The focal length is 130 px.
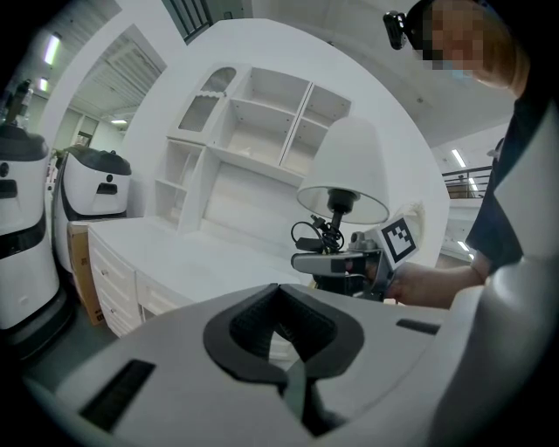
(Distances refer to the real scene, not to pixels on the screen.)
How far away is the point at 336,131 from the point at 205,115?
76.4 centimetres

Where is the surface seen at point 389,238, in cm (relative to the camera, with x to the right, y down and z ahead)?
(15.1, 2.2, 15.0)

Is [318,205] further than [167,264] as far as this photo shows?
No

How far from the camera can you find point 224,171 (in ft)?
2.75

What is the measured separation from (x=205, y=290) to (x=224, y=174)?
2.421ft

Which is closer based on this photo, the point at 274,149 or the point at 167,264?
the point at 167,264

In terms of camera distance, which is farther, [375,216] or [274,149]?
[274,149]

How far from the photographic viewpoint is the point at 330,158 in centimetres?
17.5

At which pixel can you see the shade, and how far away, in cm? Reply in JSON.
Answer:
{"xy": [348, 170], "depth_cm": 15.5}

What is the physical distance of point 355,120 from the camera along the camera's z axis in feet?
0.60

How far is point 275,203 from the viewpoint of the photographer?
2.878 feet

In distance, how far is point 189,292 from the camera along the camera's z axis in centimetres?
34.6

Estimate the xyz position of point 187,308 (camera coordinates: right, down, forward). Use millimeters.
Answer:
(-56, 51, 61)

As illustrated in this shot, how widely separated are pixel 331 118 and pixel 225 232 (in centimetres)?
115.3

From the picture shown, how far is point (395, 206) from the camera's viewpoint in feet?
3.09

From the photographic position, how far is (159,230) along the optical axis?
1.842 feet

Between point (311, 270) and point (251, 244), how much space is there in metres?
0.74

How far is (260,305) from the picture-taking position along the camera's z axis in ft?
0.27
